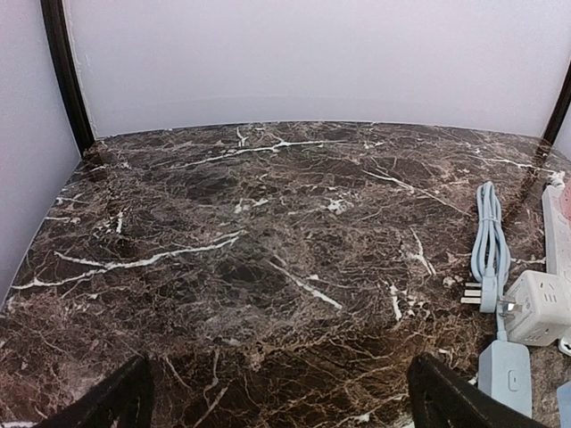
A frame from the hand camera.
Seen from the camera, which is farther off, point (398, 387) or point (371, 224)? point (371, 224)
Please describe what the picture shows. The picture shows a dark brown marble-patterned surface with pale veins, largely empty except for a bundled cable and several pale electrical items along the right side, with dark gripper fingers at the bottom edge.
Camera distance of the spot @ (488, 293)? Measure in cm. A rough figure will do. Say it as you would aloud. twenty-three centimetres
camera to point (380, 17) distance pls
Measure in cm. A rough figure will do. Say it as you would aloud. forty-five centimetres
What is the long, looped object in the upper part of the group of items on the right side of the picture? A bundled electrical cable
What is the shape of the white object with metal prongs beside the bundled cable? It is roughly cube-shaped with rounded edges.
